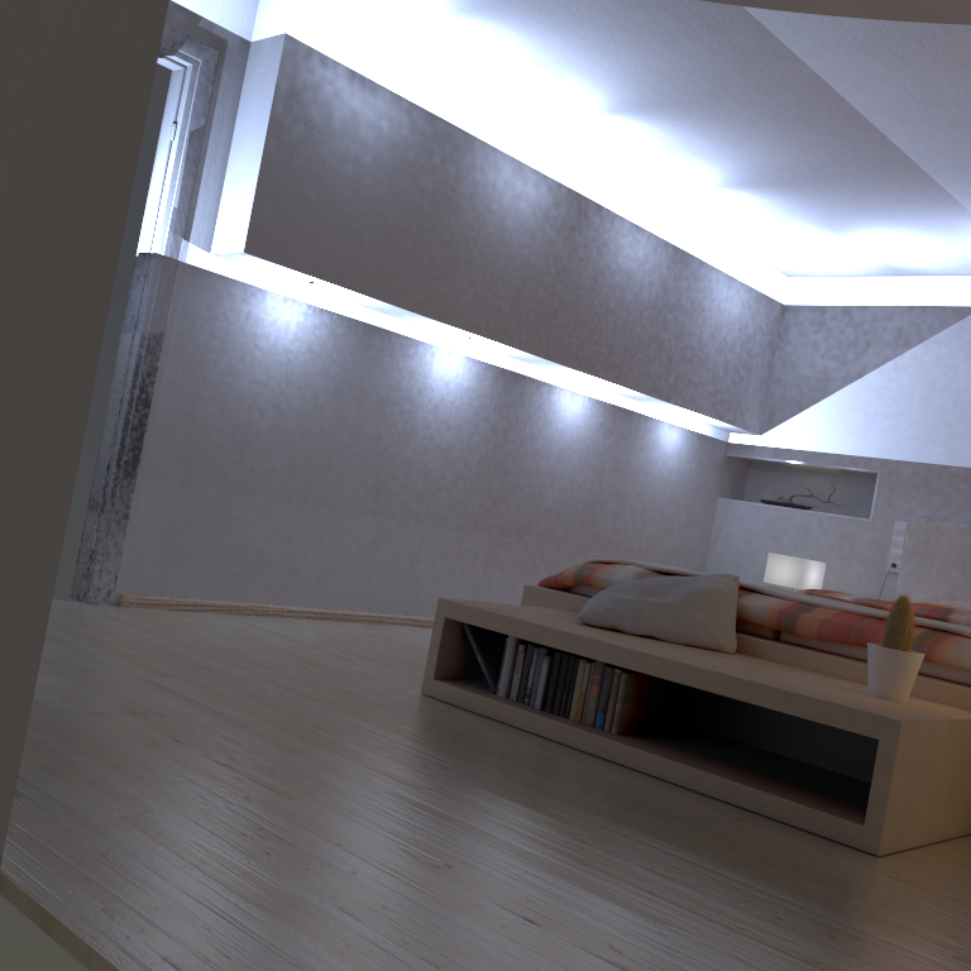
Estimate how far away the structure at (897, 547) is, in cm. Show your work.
Edges: (901, 520), (891, 574)
Real span: about 30.5 cm
Span in the image = sqrt((901 - 891)^2 + (574 - 520)^2) = 55 px
Focal length: about 1120 px
Depth = focal length * real span / span in the image = 1120 * 30.5 / 55 = 621.1 cm
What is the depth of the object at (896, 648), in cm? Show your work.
Edges: (900, 596), (899, 702)
Real span: about 28.0 cm
Span in the image = sqrt((900 - 899)^2 + (702 - 596)^2) = 106 px
Depth = focal length * real span / span in the image = 1120 * 28.0 / 106 = 295.8 cm
